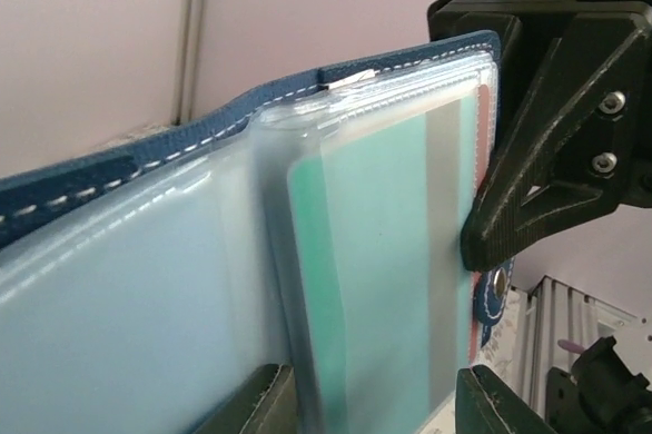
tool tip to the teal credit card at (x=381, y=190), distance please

4.0 centimetres, roughly.

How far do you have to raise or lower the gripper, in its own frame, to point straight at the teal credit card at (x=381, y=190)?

It's 3.7 centimetres up in the gripper's frame.

